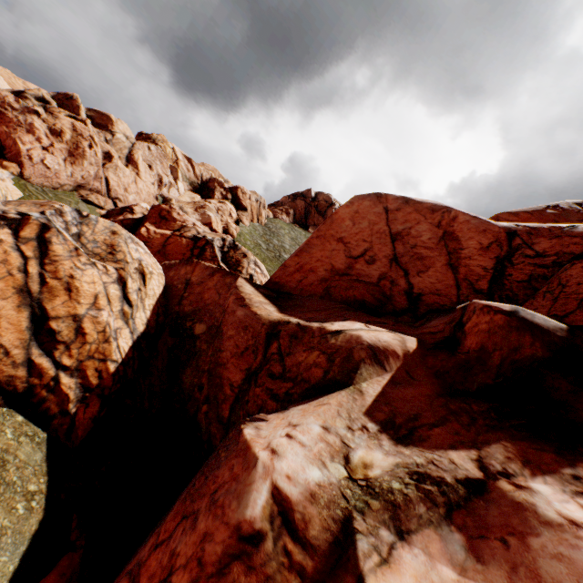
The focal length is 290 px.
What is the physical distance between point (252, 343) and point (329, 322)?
3535mm

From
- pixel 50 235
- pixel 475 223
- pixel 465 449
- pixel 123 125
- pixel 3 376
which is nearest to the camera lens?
pixel 465 449

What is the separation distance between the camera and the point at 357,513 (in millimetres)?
5676

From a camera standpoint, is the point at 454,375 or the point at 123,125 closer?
the point at 454,375

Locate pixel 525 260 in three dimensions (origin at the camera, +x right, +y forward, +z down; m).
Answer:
(13.11, 16.36, -1.76)

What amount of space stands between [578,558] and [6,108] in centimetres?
3524

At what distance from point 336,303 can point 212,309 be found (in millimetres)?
7224

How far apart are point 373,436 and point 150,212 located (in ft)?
76.6

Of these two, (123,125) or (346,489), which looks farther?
(123,125)

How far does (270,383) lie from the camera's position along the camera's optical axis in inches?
441

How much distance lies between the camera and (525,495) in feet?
18.9

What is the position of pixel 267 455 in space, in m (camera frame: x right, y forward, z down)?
(-0.50, 6.08, 3.43)

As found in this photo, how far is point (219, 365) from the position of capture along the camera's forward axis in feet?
43.7

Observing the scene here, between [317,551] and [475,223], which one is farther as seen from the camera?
[475,223]

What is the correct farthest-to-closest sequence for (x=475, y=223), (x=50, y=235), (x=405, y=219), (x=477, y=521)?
(x=405, y=219), (x=475, y=223), (x=50, y=235), (x=477, y=521)

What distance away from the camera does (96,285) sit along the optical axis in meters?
12.4

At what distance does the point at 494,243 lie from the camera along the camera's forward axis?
17688 millimetres

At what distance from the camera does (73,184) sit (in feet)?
73.9

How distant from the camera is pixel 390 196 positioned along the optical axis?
23.6 m

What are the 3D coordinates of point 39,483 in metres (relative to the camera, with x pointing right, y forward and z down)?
(-7.66, 8.86, 5.83)

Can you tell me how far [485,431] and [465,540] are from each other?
10.1 ft

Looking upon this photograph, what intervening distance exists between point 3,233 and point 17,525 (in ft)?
31.2

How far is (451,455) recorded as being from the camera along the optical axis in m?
7.00
